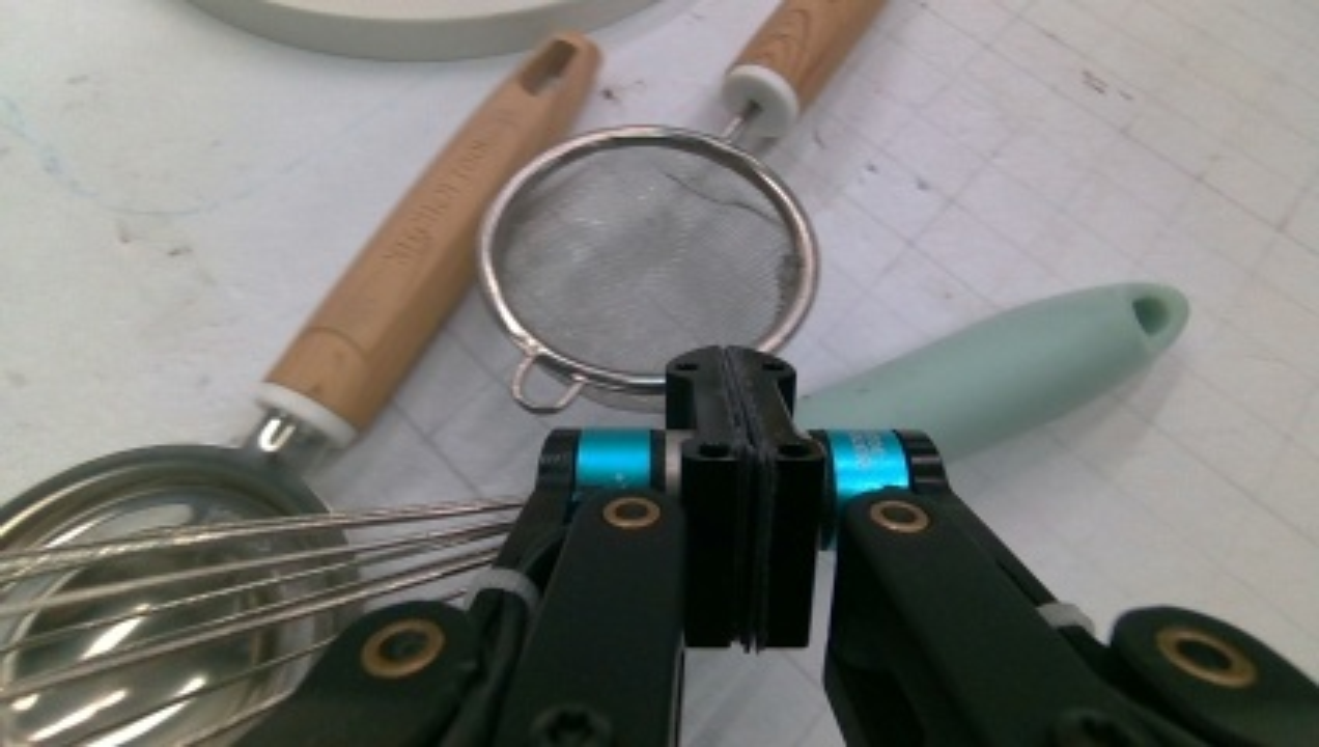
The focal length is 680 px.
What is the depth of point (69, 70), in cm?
18.1
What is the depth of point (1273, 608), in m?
0.143
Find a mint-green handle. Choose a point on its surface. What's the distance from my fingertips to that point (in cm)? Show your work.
Where the fingertips would meet: pixel (717, 417), depth ≈ 11.4 cm
Mint-green handle: pixel (1031, 362), depth ≈ 14.6 cm
Ahead = object depth - fingertip depth = 14.6 - 11.4 = 3.2 cm
Right of the fingertips ≈ 7.1 cm
Down from the fingertips ≈ -1.0 cm
Distance = √(ahead² + right² + down²) = √(3.2² + 7.1² + (-1.0)²) = 7.9 cm
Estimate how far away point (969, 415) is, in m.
0.145
